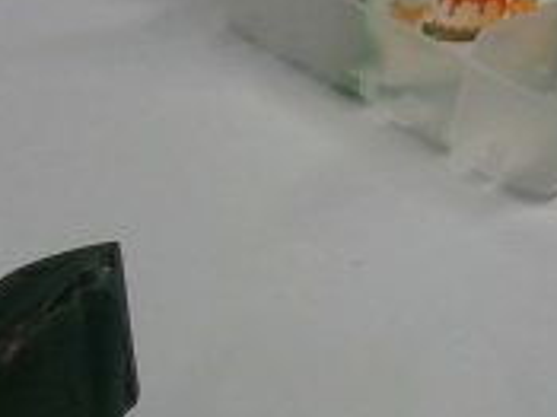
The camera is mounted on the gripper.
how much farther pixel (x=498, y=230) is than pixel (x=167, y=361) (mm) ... 69
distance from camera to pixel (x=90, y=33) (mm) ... 368
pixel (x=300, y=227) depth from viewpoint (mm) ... 268
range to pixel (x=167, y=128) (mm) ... 310
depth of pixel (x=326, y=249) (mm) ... 260
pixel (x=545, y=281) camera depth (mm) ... 259
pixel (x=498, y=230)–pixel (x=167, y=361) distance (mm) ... 148
